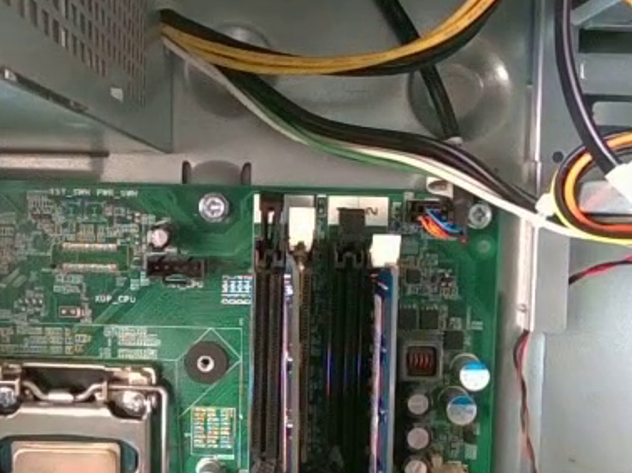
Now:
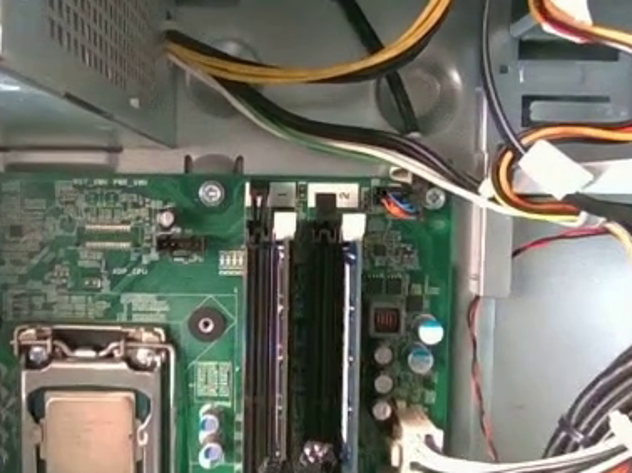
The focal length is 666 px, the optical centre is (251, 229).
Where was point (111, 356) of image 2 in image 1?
[91, 400]
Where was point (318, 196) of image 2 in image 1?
[342, 212]
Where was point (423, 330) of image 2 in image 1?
[465, 373]
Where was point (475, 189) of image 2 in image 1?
[531, 206]
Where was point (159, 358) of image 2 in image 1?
[149, 403]
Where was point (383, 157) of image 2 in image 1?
[420, 166]
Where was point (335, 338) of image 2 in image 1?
[358, 381]
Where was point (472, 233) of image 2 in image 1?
[520, 256]
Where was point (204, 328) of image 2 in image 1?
[203, 367]
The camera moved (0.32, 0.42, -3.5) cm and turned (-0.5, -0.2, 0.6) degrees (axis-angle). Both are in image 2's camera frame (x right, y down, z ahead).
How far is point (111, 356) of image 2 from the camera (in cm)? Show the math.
Match in image 1: (91, 400)
Lens distortion: small
Without the rotation = (91, 400) rotated by (0.5, 0.2, -0.6) degrees = (96, 395)
Shift in y = 395 - 356 = 39 px
Pixels from centre = 395 - 229 = 166 px
Depth = (focal length * move down - pixels from centre * move ahead) / shift = (666 * 0.42 - 166 * (-3.5)) / 39 = (279.72 - (-581)) / 39 = 860.72 / 39 = 22.1 cm
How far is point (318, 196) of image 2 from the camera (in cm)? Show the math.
Match in image 1: (342, 212)
Lens distortion: small
Without the rotation = (342, 212) rotated by (0.5, 0.2, -0.6) degrees = (344, 205)
Shift in x = 344 - 318 = 26 px
Pixels from centre = 344 - 251 = 93 px
Depth = (focal length * move right - pixels from centre * move ahead) / shift = (666 * 0.32 - 93 * (-3.5)) / 26 = (213.12 - (-325.5)) / 26 = 538.62 / 26 = 20.7 cm
